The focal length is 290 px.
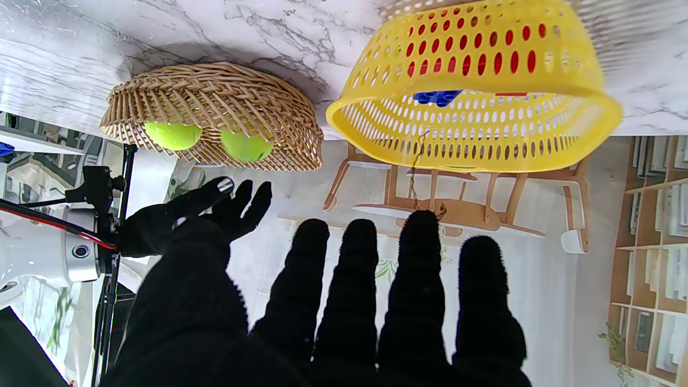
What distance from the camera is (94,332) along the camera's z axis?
1.298 metres

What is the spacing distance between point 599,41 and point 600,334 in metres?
0.624

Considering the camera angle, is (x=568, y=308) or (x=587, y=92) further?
(x=568, y=308)

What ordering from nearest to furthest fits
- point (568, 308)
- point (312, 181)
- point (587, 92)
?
point (587, 92)
point (568, 308)
point (312, 181)

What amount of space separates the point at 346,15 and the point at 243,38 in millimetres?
96

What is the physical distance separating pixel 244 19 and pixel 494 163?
0.788ft

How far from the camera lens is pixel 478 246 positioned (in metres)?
0.118

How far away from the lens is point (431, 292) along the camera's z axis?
0.372 feet

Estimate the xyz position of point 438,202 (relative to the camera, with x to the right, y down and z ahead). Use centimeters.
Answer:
(23.5, -0.6, 68.2)

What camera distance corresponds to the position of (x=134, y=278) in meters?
1.217

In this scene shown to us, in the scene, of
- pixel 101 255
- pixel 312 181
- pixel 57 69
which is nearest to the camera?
pixel 101 255

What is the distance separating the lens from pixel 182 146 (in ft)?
1.253

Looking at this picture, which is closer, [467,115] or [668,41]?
[668,41]

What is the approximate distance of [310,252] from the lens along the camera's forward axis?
129 mm

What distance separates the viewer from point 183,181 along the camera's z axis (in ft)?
3.552

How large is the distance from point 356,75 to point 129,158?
113.6 cm

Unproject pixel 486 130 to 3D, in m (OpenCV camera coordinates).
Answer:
(0.136, -0.069, 0.267)

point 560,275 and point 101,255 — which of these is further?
point 560,275

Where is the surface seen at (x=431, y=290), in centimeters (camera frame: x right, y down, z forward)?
(3.7, 3.3, 11.4)

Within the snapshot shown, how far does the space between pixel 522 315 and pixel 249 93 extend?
638mm

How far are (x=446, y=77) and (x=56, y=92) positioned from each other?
63.2 centimetres

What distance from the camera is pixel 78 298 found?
4.715ft

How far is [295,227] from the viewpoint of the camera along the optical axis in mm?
813
